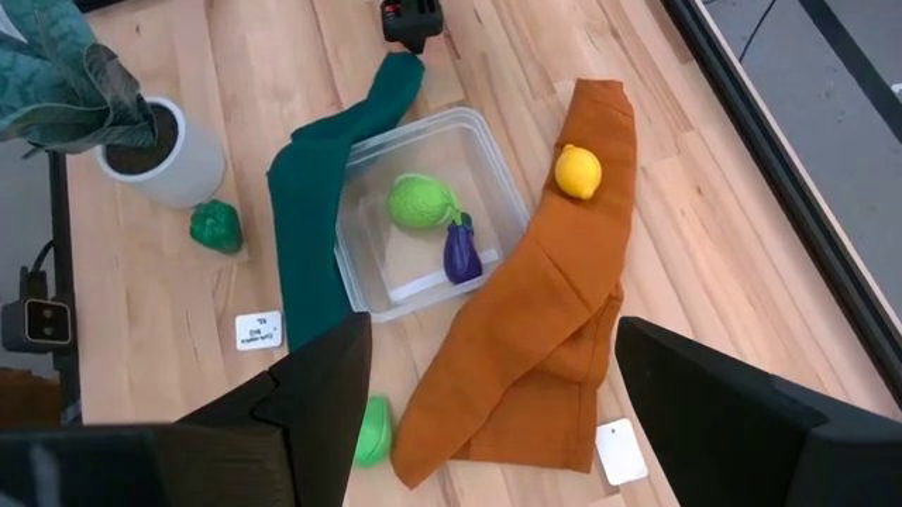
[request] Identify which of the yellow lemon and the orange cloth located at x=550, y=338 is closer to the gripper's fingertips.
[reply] orange cloth
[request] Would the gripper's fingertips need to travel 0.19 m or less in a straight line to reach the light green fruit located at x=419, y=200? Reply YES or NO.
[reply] NO
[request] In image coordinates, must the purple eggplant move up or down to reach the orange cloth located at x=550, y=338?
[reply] down
